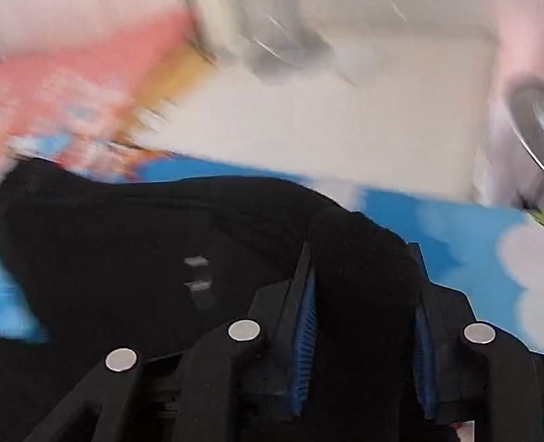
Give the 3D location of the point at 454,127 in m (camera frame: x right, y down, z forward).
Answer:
(0.220, -0.111, 0.445)

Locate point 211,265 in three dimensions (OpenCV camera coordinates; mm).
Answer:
(-35, 26, 233)

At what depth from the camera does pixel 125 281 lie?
9.59 inches

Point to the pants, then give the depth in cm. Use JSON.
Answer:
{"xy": [109, 243], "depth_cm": 26.3}

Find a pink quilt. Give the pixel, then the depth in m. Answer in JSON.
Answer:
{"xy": [29, 112], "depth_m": 0.820}

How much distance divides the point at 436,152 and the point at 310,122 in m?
0.177

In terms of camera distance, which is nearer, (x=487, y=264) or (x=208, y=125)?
(x=487, y=264)

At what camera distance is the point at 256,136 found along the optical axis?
0.543 metres

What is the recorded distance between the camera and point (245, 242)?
0.236 m

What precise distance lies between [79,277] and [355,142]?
35.1cm

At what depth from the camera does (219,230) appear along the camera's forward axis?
0.807 ft

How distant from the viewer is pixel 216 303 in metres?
0.219

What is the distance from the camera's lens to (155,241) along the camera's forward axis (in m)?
0.254

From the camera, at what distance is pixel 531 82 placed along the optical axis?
380 mm

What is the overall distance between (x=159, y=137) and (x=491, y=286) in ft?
1.690

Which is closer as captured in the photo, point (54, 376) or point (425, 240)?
point (54, 376)

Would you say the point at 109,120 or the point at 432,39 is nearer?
the point at 432,39

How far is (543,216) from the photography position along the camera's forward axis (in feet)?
0.968

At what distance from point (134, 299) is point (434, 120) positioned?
40.3 centimetres
